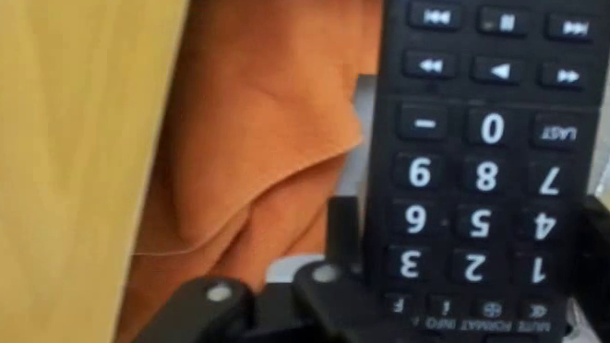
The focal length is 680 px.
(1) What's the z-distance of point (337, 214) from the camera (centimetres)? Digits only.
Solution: 15.1
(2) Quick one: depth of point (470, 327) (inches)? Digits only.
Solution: 6.1
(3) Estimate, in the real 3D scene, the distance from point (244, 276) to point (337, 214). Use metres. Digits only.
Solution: 0.382
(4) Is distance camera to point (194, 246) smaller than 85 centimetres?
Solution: Yes
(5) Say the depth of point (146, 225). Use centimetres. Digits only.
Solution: 48.0
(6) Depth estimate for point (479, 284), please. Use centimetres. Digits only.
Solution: 15.2
